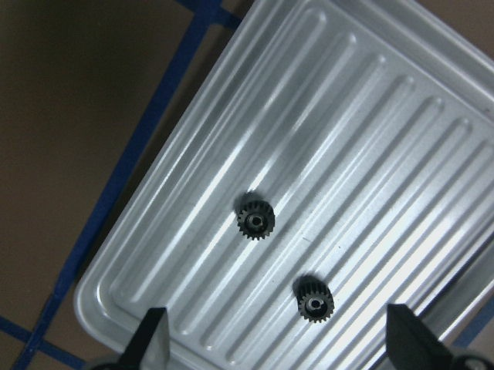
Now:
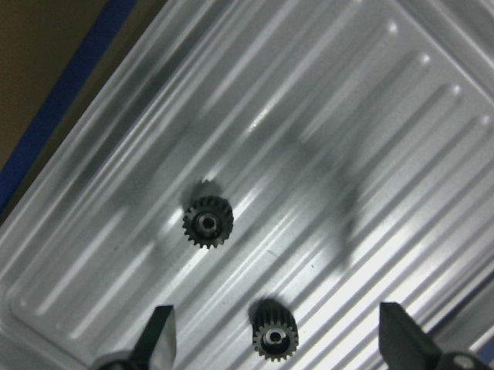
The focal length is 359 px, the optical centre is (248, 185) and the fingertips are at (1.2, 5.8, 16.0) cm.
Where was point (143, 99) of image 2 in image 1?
[200, 134]
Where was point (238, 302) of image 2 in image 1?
[284, 280]
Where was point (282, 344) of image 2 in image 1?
[322, 309]
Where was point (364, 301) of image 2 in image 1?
[384, 271]
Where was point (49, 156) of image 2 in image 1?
[136, 182]
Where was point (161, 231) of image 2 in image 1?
[221, 230]
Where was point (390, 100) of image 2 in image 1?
[387, 114]
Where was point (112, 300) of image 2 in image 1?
[188, 286]
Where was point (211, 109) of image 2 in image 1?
[250, 136]
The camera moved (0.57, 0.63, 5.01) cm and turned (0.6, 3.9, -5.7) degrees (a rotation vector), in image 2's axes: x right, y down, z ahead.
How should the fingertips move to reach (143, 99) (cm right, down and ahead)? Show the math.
In image 1: (200, 134)
Lens distortion: small
Corrected for the turn = (200, 134) rotated by (-0.6, -3.9, 5.7) degrees = (180, 132)
Disparity in x = 180 - 143 = 37 px
Pixels from centre = 180 - 248 = -68 px
Depth = (focal length * move right - pixels from centre * move ahead) / disparity = (359 * 0.57 - (-68) * 5.01) / 37 = (204.63 - (-340.68)) / 37 = 545.31 / 37 = 14.7 cm
Right of the camera = (x - centre x) * depth / focal length = (143 - 248) * 14.7 / 359 = -4.3 cm
Down from the camera = (y - centre y) * depth / focal length = (99 - 185) * 14.7 / 359 = -3.5 cm
From the fingertips = (right, down, depth) - fingertips = (-4.3, -3.5, 14.7) - (1.2, 5.8, 16.0) = (-5.5, -9.3, -1.3) cm
Between the fingers? no
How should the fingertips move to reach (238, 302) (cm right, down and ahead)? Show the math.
In image 1: (284, 280)
Lens distortion: small
Corrected for the turn = (284, 280) rotated by (-0.6, -3.9, 5.7) degrees = (250, 286)
Disparity in y = 286 - 302 = -16 px
Pixels from centre = 286 - 185 = 101 px
Depth = (focal length * move down - pixels from centre * move ahead) / disparity = (359 * 0.63 - 101 * 5.01) / (-16) = (226.17 - 506.01) / (-16) = -279.84 / (-16) = 17.5 cm
Right of the camera = (x - centre x) * depth / focal length = (238 - 248) * 17.5 / 359 = -0.5 cm
Down from the camera = (y - centre y) * depth / focal length = (302 - 185) * 17.5 / 359 = 5.7 cm
From the fingertips = (right, down, depth) - fingertips = (-0.5, 5.7, 17.5) - (1.2, 5.8, 16.0) = (-1.7, -0.1, 1.5) cm
Between the fingers? maybe
